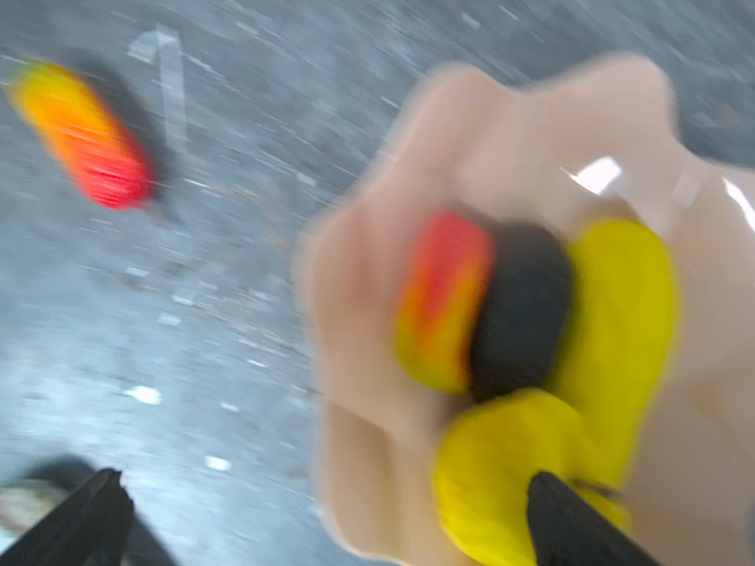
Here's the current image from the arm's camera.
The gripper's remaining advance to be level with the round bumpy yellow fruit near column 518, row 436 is 2.3 in.
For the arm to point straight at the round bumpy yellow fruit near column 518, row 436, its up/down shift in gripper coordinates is 2.2 in down.
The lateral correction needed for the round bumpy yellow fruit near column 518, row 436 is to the right.
